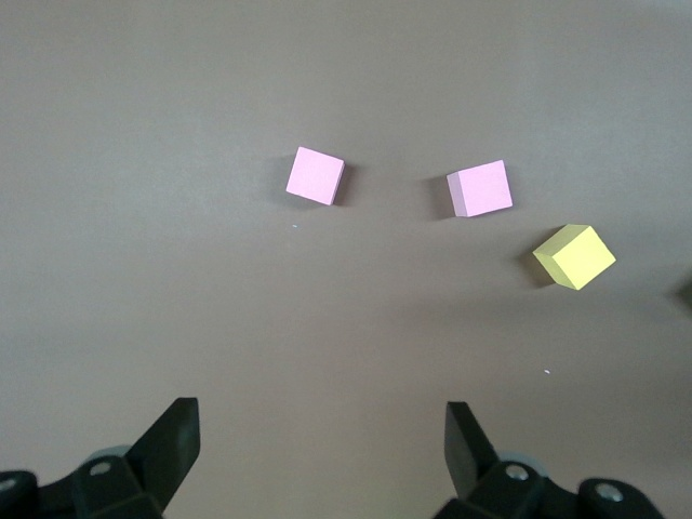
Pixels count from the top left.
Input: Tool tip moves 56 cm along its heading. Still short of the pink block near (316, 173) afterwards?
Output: no
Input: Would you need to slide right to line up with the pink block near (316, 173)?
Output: no
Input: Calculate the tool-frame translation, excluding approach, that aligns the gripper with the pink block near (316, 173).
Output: left 3.3 cm, up 14.5 cm
